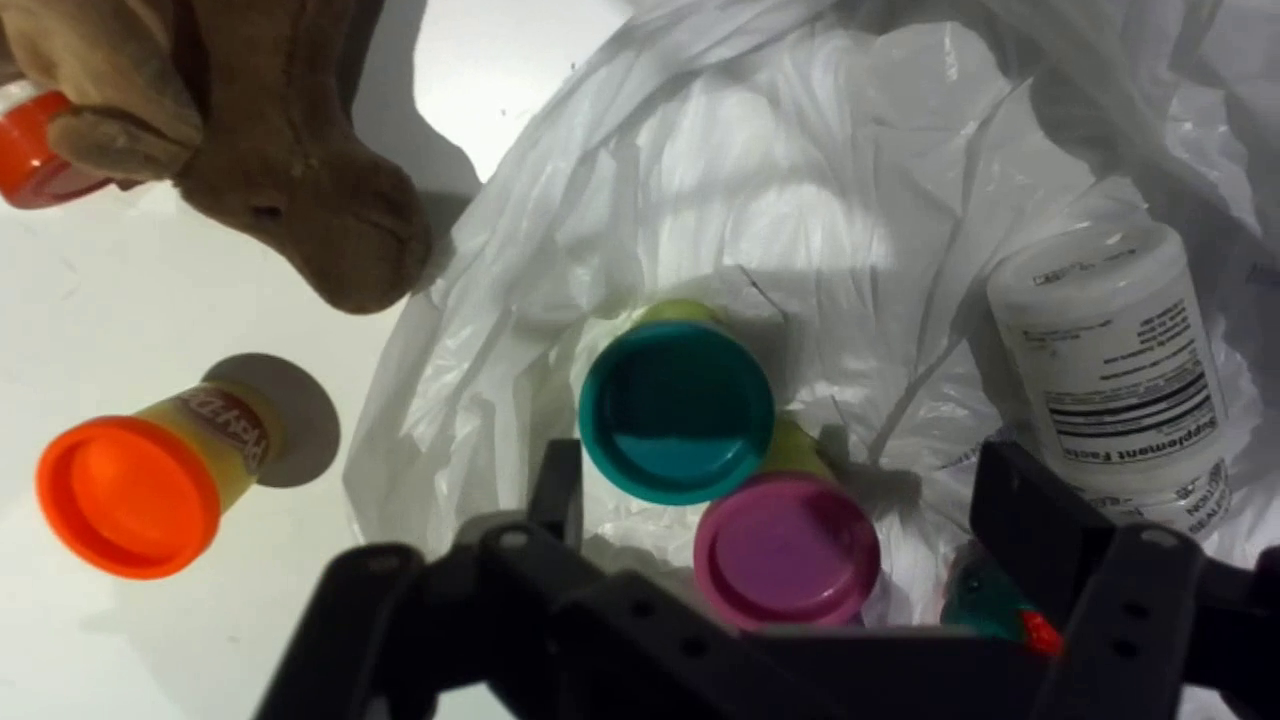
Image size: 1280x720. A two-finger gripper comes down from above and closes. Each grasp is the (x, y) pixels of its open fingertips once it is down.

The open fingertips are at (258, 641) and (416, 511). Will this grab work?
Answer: No

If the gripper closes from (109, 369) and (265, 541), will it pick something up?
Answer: Yes

